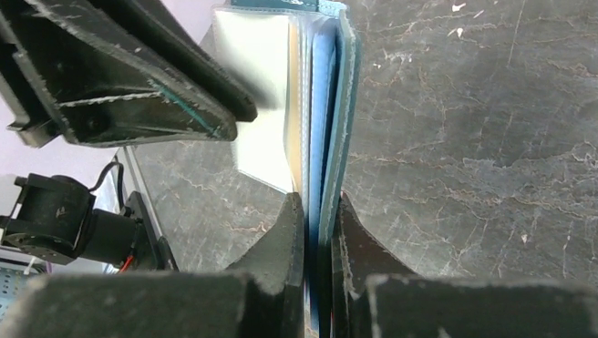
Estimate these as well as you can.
(1) The point at (456,192) or the point at (452,17): which one is nearer the camera?
Solution: The point at (456,192).
(2) What's the as-the-crow-flies distance from the point at (456,192) to the point at (327,229), in cm?
Solution: 16.1cm.
(3) As seen in the photo, which lies farther from the camera: the point at (336,49) or the point at (229,240)?
Solution: The point at (229,240).
